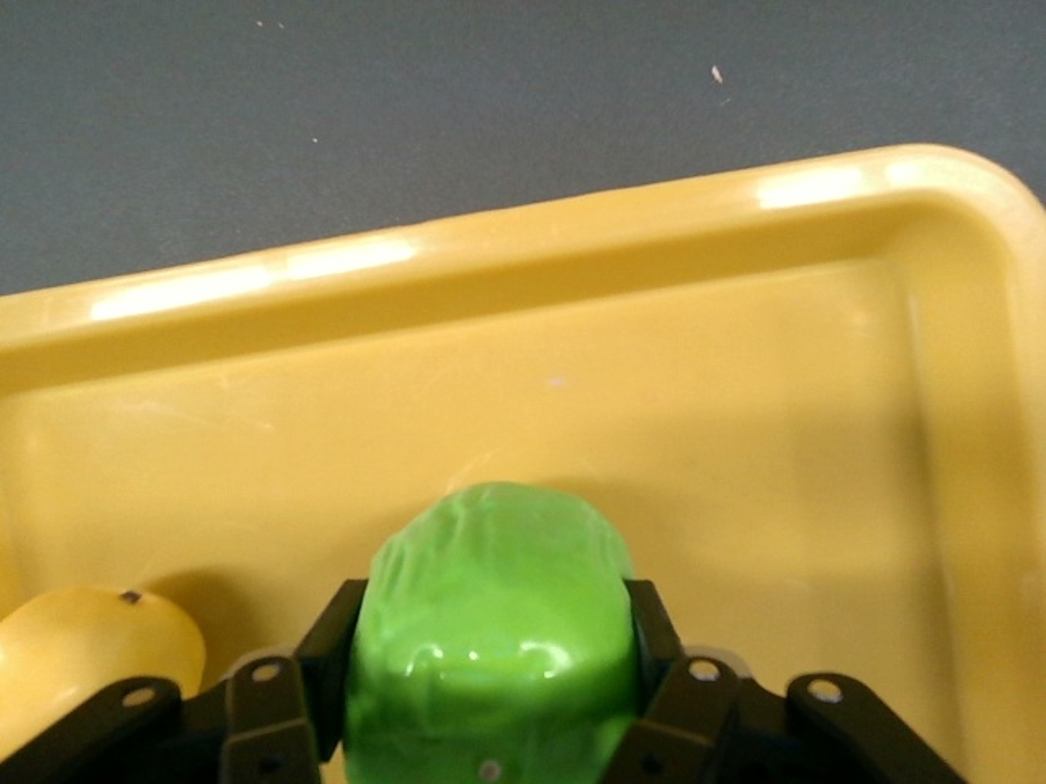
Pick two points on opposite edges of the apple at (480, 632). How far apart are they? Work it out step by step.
True span ≈ 5.9 cm
Edge pixels: (355, 632), (634, 632)
Apparent span = 634 − 355 = 279 px
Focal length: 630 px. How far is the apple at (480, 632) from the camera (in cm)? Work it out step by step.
Depth = focal length × true span ÷ apparent span = 630 × 5.9 ÷ 279 = 13.3 cm
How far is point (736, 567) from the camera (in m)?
0.186
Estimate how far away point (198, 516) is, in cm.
19.3
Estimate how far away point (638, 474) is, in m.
0.186
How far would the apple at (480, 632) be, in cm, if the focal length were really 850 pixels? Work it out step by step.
Depth = focal length × true span ÷ apparent span = 850 × 5.9 ÷ 279 = 18.0 cm
